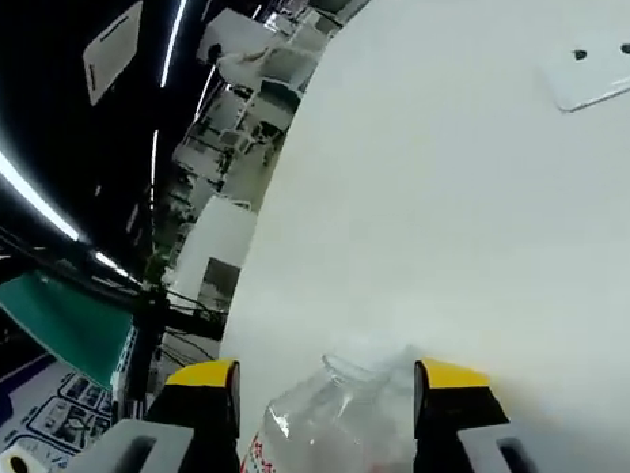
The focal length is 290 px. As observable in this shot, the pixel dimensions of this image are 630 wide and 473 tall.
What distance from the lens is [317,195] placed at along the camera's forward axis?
1.026ft

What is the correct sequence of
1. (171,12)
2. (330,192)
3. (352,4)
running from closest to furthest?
(330,192)
(352,4)
(171,12)

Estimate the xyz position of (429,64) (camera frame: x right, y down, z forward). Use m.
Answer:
(0.103, -0.156, 0.211)

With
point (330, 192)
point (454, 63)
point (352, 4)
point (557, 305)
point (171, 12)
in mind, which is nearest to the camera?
point (557, 305)

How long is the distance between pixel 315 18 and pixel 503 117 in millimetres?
3554

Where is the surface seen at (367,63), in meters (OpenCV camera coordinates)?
(0.073, -0.245, 0.347)

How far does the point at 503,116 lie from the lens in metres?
0.128

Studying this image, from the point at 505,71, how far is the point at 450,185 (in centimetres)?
9.1

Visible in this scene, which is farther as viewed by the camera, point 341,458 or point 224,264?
point 224,264

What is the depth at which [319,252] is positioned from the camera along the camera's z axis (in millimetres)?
256

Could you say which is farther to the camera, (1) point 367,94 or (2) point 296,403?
(1) point 367,94

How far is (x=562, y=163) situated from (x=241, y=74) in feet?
11.532

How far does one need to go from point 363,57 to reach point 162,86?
5334 millimetres

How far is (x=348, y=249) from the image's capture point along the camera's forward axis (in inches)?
8.62

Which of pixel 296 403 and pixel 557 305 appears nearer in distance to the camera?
pixel 557 305

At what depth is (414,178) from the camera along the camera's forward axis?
181mm

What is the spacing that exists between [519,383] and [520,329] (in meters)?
0.022

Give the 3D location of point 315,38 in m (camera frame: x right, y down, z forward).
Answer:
(-0.004, -2.272, 2.729)

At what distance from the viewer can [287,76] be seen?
2.017 meters

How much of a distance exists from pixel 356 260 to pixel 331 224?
0.060 metres

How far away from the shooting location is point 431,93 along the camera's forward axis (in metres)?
0.196

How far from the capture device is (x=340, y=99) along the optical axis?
37.3 cm

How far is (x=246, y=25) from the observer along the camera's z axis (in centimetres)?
392.2
